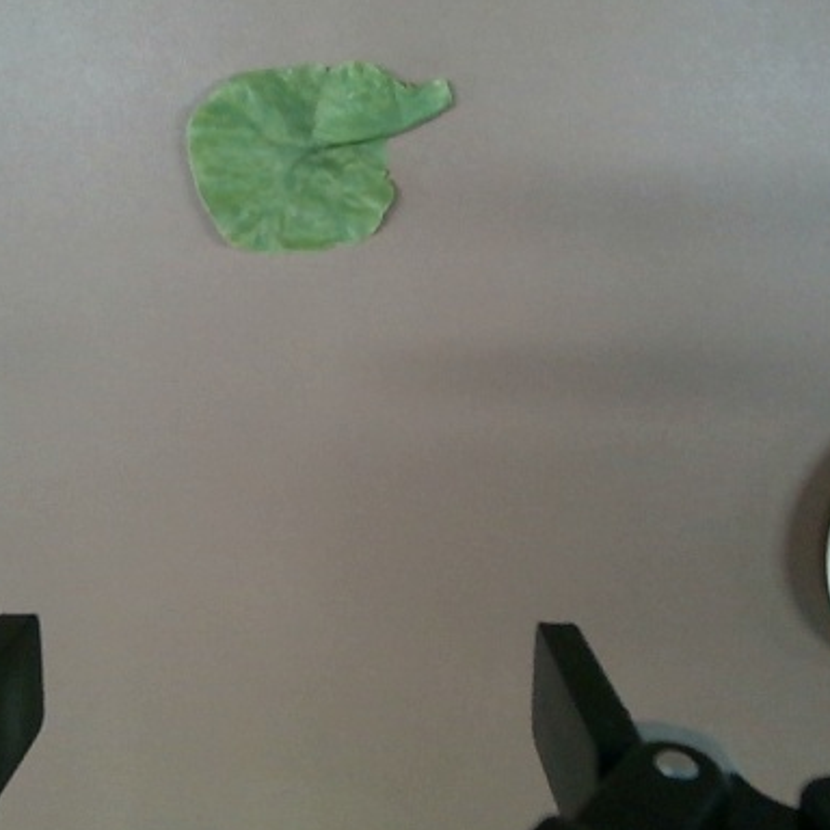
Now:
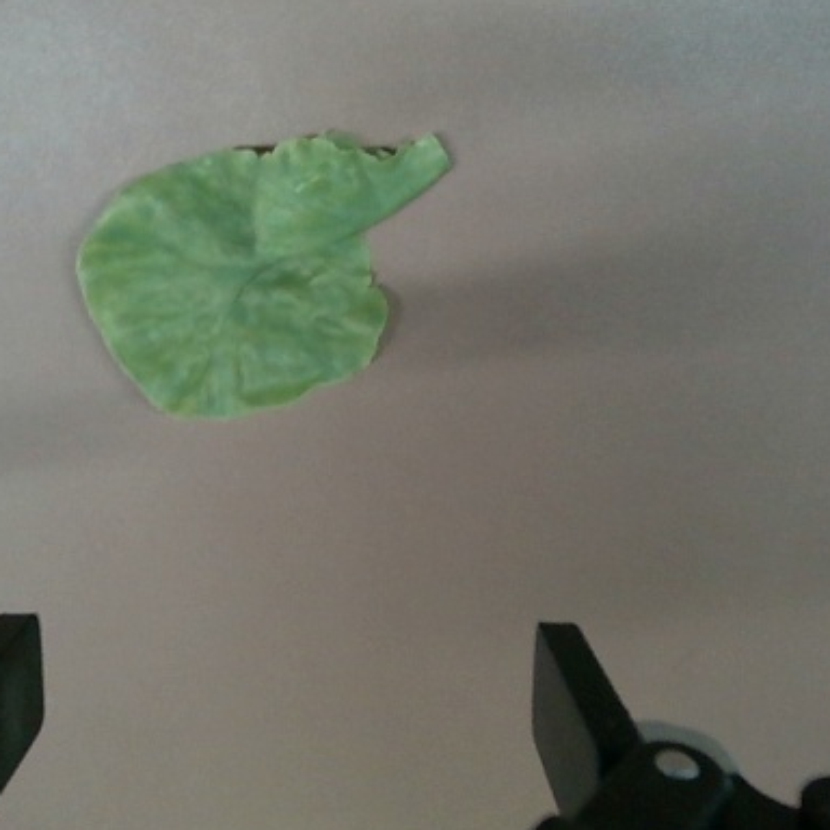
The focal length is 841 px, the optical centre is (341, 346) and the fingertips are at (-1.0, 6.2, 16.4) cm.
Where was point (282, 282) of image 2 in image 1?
[325, 164]
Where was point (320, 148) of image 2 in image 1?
[369, 70]
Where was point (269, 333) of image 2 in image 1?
[307, 200]
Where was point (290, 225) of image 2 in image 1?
[339, 120]
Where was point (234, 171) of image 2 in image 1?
[307, 79]
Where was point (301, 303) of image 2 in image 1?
[335, 181]
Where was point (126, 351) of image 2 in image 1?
[208, 192]
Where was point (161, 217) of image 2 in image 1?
[252, 101]
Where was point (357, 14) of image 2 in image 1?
out of view
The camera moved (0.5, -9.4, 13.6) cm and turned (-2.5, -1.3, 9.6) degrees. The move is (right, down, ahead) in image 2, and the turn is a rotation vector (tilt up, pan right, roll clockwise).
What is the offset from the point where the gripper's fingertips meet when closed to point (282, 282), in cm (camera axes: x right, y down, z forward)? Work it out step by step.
In image 1: (325, 164)
Lens distortion: small
With the camera's turn undone = (325, 164) rotated by (2.5, 1.3, -9.6) degrees = (310, 129)
Shift in y = 129 − 282 = -153 px
Pixels from centre = 129 − 346 = -217 px
Depth = (focal length × move down − pixels from centre × move ahead) ÷ shift = (841 × (-9.4) − (-217) × 13.6) ÷ (-153) = (-7905.4 − (-2951.2)) ÷ (-153) = -4954.2 ÷ (-153) = 32.4 cm
Right of the camera = (x − centre x) × depth ÷ focal length = (282 − 341) × 32.4 ÷ 841 = -2.3 cm
Down from the camera = (y − centre y) × depth ÷ focal length = (282 − 346) × 32.4 ÷ 841 = -2.5 cm
From the fingertips = (right, down, depth) − fingertips = (-2.3, -2.5, 32.4) − (-1.0, 6.2, 16.4) = (-1.3, -8.7, 16.0) cm
Is that point where the fingertips would close? no
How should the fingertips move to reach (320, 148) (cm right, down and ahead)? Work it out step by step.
In image 1: (369, 70)
Lens distortion: small
With the camera's turn undone = (369, 70) rotated by (2.5, 1.3, -9.6) degrees = (338, 26)
Shift in y = 26 − 148 = -122 px
Pixels from centre = 26 − 346 = -320 px
Depth = (focal length × move down − pixels from centre × move ahead) ÷ shift = (841 × (-9.4) − (-320) × 13.6) ÷ (-122) = (-7905.4 − (-4352)) ÷ (-122) = -3553.4 ÷ (-122) = 29.1 cm
Right of the camera = (x − centre x) × depth ÷ focal length = (320 − 341) × 29.1 ÷ 841 = -0.7 cm
Down from the camera = (y − centre y) × depth ÷ focal length = (148 − 346) × 29.1 ÷ 841 = -6.9 cm
From the fingertips = (right, down, depth) − fingertips = (-0.7, -6.9, 29.1) − (-1.0, 6.2, 16.4) = (0.3, -13.1, 12.7) cm
Is that point where the fingertips would close? no
